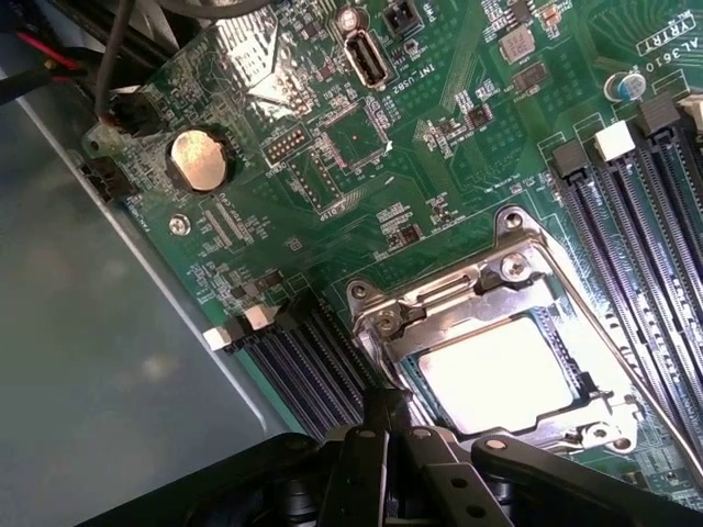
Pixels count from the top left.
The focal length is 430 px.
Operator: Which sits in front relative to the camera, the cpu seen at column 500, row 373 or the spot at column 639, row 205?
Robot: spot at column 639, row 205
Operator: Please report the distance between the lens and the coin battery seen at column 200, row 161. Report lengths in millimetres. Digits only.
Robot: 142
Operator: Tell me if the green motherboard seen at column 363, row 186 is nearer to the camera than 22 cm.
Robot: yes
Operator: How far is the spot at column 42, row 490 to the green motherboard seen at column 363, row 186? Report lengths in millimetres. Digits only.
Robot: 120
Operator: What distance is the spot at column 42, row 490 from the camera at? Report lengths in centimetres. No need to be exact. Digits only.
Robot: 11
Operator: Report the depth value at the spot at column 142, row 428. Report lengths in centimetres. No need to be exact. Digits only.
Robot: 13
